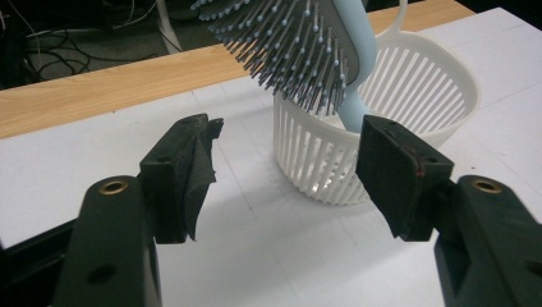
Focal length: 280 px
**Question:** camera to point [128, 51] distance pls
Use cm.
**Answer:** 139.0 centimetres

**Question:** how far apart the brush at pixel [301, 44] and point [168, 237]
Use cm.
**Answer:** 9.3 centimetres

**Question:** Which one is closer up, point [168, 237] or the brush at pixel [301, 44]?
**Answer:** point [168, 237]

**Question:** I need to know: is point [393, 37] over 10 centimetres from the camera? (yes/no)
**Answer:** yes

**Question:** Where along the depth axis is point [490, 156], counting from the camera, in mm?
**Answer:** 275 millimetres

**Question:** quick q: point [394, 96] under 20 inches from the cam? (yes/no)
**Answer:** yes

